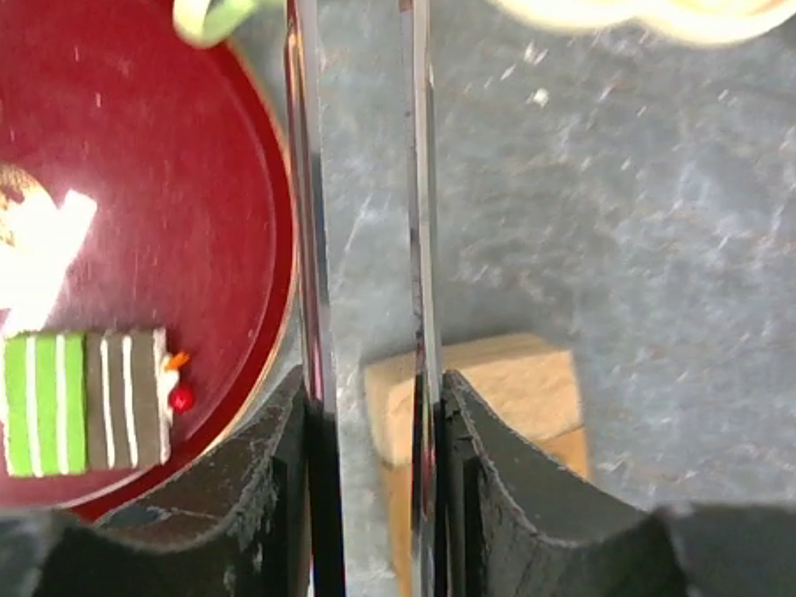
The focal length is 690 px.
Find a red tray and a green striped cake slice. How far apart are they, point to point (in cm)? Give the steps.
Red tray: at (7, 58), depth ≈ 33.1 cm
Green striped cake slice: at (46, 414), depth ≈ 31.4 cm
Gap across the image ≈ 17.2 cm
Depth gap = 33.1 − 31.4 = 1.7 cm
Distance = √(gap across the image² + depth gap²) = √(17.2² + 1.7²) = 17.3 cm
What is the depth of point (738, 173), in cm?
41.6
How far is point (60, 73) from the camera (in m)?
0.336
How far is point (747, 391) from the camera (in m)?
0.423
